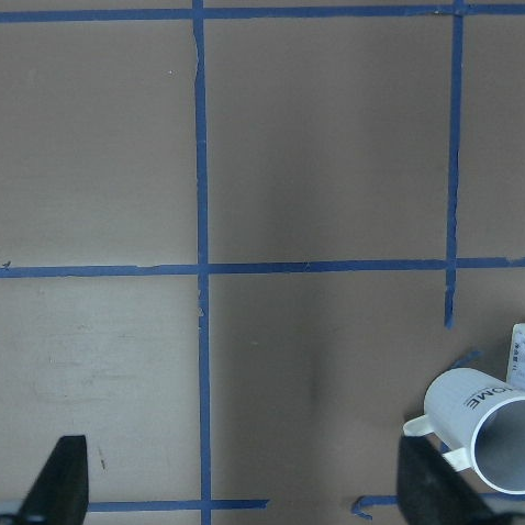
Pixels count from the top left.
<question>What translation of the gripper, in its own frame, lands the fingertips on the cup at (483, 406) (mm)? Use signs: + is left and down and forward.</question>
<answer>(-225, 88, 254)</answer>
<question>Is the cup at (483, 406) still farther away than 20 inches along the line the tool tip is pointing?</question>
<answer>no</answer>
